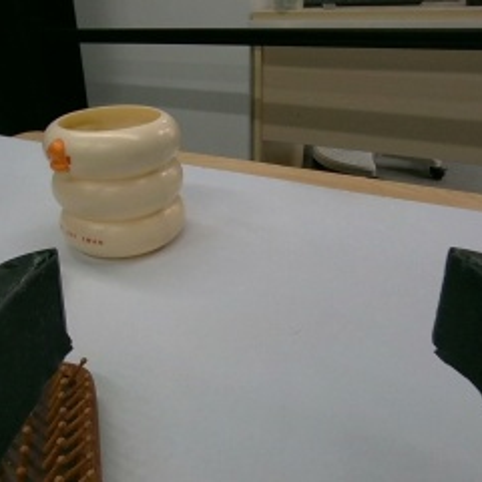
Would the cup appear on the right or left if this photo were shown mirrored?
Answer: right
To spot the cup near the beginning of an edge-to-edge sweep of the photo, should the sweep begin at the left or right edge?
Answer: left
